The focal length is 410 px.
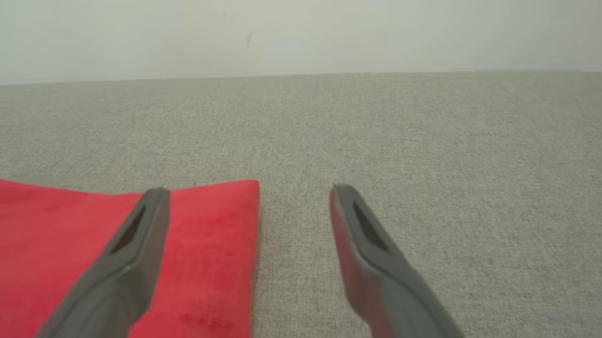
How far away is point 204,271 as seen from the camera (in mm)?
182

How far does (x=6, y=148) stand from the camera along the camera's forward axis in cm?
31.2

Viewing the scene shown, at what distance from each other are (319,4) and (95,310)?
0.542 metres

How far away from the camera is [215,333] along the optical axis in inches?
6.43

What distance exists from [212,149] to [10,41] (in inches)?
21.30

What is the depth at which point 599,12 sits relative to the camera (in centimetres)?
52.7

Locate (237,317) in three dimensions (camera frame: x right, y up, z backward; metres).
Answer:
(-0.028, -0.065, -0.171)

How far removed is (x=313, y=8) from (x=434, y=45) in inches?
6.70

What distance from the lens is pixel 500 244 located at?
8.64 inches

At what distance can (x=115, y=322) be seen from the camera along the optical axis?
72mm

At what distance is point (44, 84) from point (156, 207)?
17.87 inches

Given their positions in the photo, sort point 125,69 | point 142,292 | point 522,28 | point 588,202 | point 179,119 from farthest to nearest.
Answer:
point 125,69 > point 522,28 > point 179,119 > point 588,202 > point 142,292

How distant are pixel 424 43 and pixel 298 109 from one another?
0.295 meters

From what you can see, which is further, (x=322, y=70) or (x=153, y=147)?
(x=322, y=70)

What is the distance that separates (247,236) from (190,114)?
185 mm

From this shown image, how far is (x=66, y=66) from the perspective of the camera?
62.1 centimetres

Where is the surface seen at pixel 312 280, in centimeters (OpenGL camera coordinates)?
(0.6, -5.7, -20.3)

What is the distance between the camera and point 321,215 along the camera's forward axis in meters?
0.239

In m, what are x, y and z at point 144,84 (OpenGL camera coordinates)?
(-0.176, 0.096, -0.437)

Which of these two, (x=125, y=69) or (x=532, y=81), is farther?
(x=125, y=69)

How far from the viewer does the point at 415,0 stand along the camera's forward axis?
1.764 feet

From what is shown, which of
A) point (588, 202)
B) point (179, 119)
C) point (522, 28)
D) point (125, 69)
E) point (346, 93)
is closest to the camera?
point (588, 202)

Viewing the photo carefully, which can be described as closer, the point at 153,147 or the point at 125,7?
the point at 153,147
